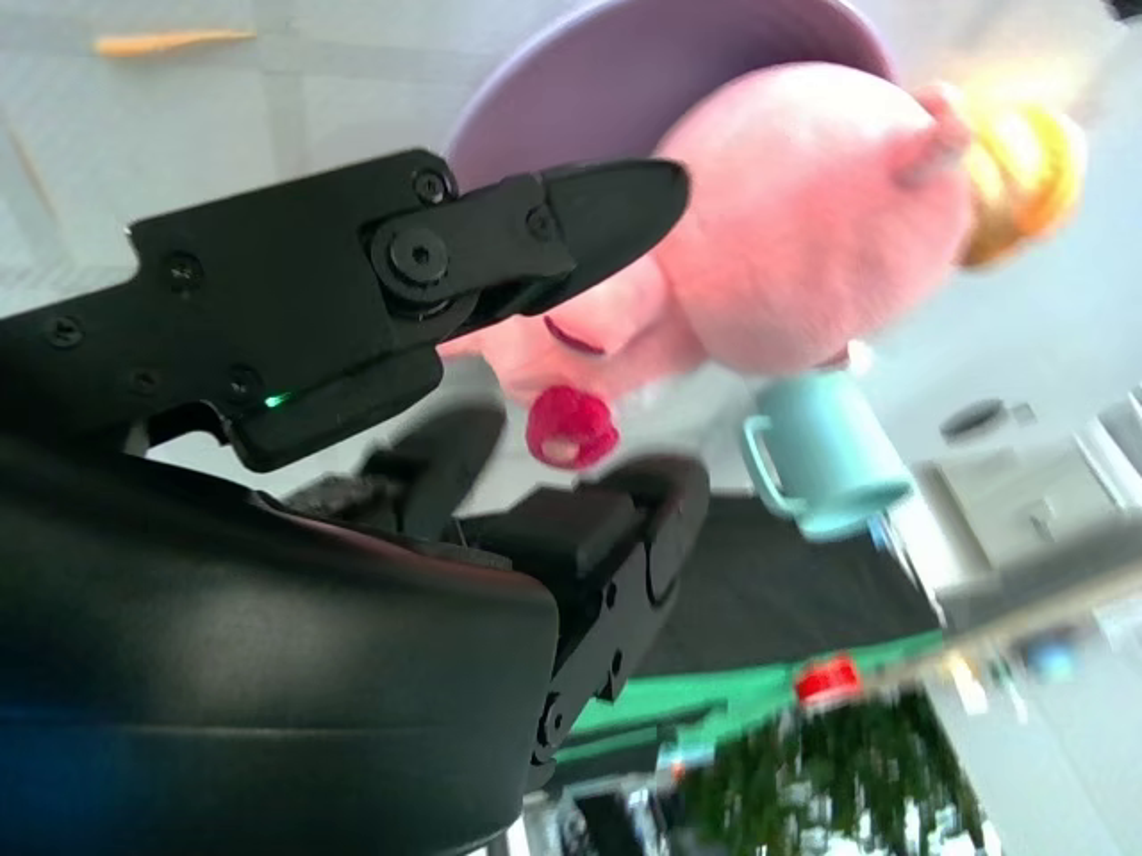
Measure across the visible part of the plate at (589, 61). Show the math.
True span ≈ 13.7 cm
Opposite edges: (469, 106), (871, 32)
Span in pixels = √((871 − 469)² + (106 − 32)²) = 409 px
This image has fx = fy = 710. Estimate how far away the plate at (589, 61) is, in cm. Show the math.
Distance = focal length × true span ÷ span in pixels = 710 × 13.7 ÷ 409 = 23.8 cm
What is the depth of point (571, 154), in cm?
27.0
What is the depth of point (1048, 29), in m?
0.283
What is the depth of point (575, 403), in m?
0.246
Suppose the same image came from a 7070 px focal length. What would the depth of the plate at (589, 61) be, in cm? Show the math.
Distance = focal length × true span ÷ span in pixels = 7070 × 13.7 ÷ 409 = 236.8 cm
